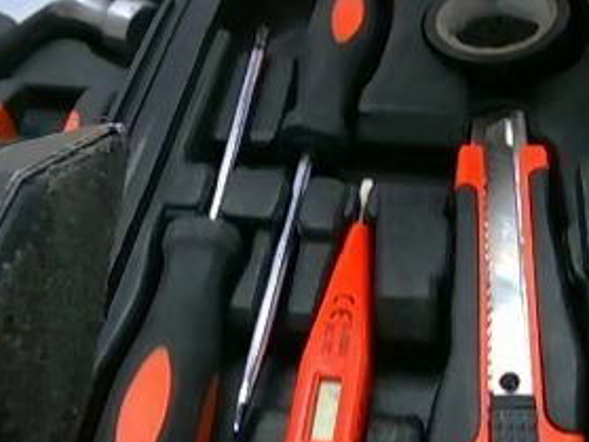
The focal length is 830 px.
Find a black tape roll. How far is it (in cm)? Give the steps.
Position in the image: (545, 34)
Opposite edges: (427, 20), (566, 20)
Apparent span = 566 - 427 = 139 px
Physical span ≈ 4.9 cm
Depth = focal length * physical span / apparent span = 830 * 4.9 / 139 = 29.3 cm
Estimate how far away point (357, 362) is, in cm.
20.6
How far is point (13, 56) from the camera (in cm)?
29.4
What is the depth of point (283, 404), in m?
0.209
